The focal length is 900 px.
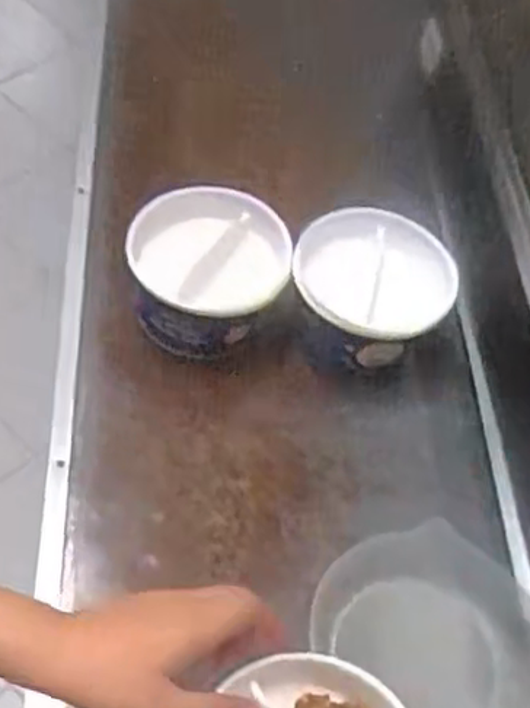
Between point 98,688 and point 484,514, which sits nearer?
point 98,688

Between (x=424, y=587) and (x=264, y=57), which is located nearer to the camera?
(x=424, y=587)

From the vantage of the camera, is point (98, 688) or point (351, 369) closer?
point (98, 688)

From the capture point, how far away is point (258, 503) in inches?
26.50

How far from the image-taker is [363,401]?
730mm

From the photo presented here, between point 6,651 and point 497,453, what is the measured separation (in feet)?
1.358

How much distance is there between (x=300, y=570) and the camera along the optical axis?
25.40 inches

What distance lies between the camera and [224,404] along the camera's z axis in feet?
2.376

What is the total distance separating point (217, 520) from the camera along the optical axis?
662 mm

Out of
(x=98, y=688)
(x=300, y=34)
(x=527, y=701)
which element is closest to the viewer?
(x=98, y=688)

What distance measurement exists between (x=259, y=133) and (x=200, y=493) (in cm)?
94.8

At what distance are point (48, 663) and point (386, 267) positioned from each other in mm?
436

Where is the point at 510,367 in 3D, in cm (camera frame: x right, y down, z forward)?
(24.8, 1.6, 94.8)

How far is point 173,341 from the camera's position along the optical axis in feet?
2.456

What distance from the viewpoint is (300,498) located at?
0.682m

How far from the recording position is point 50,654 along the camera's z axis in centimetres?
43.5

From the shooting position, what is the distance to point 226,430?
711 mm

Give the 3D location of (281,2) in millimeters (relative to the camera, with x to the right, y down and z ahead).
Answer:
(20, -499, 1362)

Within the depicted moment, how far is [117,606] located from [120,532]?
0.599ft

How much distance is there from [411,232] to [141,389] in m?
0.255

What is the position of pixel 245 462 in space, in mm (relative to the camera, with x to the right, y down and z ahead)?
(-15, 84, 693)

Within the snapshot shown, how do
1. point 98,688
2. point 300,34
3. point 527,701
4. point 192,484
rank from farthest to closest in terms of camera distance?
point 300,34 > point 192,484 > point 527,701 > point 98,688

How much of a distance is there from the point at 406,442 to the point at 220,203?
245mm
